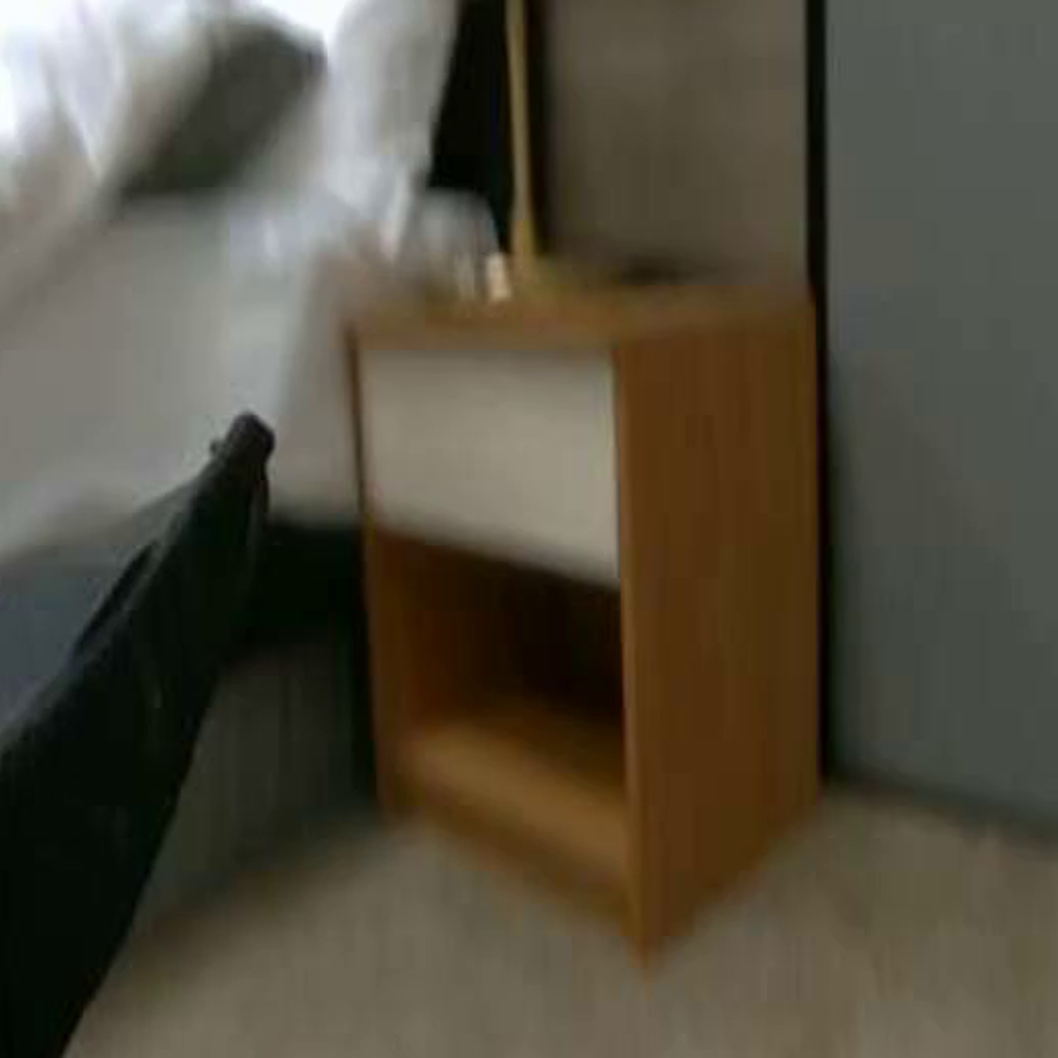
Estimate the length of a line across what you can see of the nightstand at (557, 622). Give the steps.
Actual size ≈ 48.8 cm
Endpoints: (369, 631), (817, 611)
Apparent size = sqrt((817 - 369)^2 + (631 - 611)^2) = 448 px
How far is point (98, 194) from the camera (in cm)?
82.2
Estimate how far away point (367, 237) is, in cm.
104.1
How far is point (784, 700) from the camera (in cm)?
104.0
